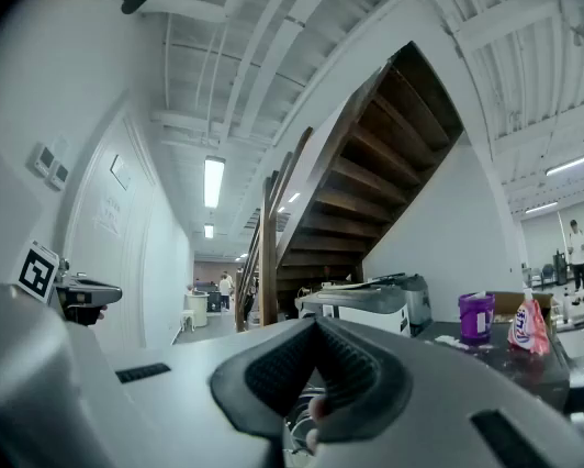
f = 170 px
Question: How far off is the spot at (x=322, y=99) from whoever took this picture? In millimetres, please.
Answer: 967 millimetres

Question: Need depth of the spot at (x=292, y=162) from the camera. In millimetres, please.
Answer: 1429 millimetres

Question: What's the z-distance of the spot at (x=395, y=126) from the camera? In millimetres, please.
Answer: 974 millimetres

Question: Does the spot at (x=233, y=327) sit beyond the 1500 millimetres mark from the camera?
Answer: Yes

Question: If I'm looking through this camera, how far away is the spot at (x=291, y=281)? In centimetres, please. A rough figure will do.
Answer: 215 centimetres

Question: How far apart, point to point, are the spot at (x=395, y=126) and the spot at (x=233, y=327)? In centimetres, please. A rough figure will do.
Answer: 437 centimetres

